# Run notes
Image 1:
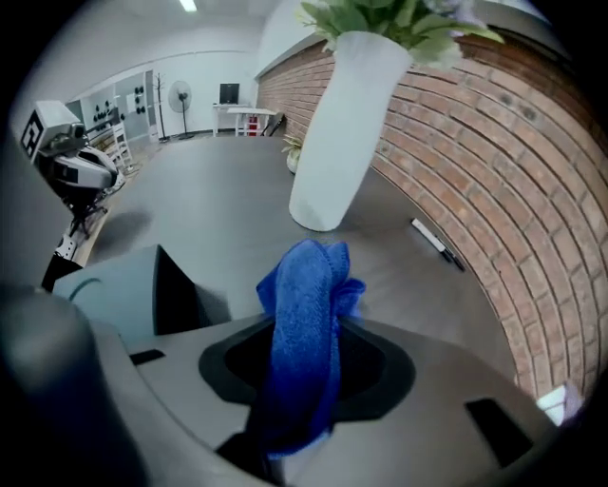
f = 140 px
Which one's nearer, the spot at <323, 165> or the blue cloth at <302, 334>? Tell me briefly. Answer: The blue cloth at <302, 334> sits closer.
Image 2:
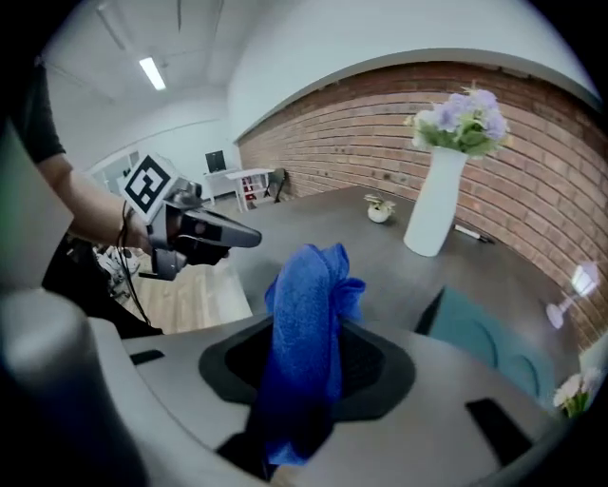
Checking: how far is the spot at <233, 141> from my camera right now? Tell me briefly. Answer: Roughly 114.8 in from the viewpoint.
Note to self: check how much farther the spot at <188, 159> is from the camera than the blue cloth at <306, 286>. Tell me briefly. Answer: Around 102.9 in, I think.
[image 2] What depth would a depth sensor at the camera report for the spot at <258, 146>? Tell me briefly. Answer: Approximately 79.2 in.
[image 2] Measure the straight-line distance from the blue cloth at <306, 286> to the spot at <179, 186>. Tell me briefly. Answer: The distance is about 8.3 in.
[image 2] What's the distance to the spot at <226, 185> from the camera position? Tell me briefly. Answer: The camera is 133.7 in from the spot at <226, 185>.
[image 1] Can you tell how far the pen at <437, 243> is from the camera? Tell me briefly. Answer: Its depth is about 10.8 in.
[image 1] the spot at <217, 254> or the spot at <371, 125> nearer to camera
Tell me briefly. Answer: The spot at <371, 125>, I think.
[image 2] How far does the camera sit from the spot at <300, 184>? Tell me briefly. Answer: I'd say 55.6 in.
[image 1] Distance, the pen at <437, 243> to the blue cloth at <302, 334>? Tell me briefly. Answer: Close to 14.8 in.
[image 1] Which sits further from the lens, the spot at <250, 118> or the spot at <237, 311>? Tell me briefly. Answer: I'd go with the spot at <250, 118>.
